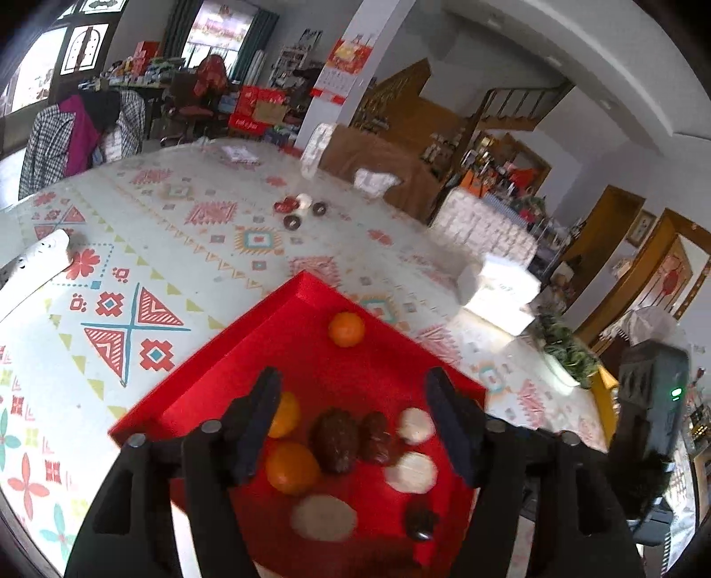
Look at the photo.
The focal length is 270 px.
[INFO] viewer distance to the red tray located at <213, 369>: 0.2 meters
[INFO] viewer distance to pixel <539, 168>: 3.5 meters
[INFO] viewer distance to pixel <553, 189>: 3.6 meters
[INFO] viewer distance to pixel <534, 155>: 3.4 meters
[INFO] viewer distance to pixel <360, 112>: 2.7 meters
[INFO] viewer distance to pixel <178, 98>: 1.9 meters
